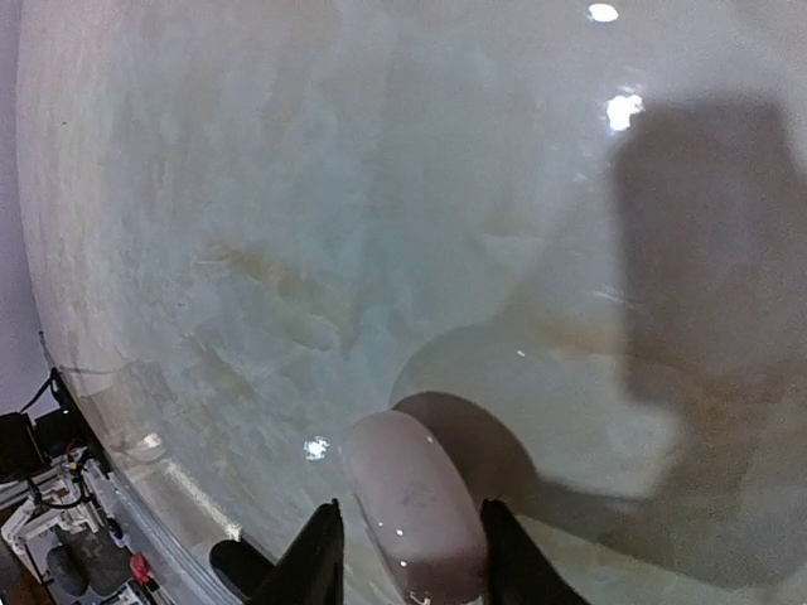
The alignment correction needed for the case at pixel <418, 503> in the gripper's frame is 0.1cm right and 2.0cm up.
The case at pixel <418, 503> has a depth from the camera of 7.6cm.
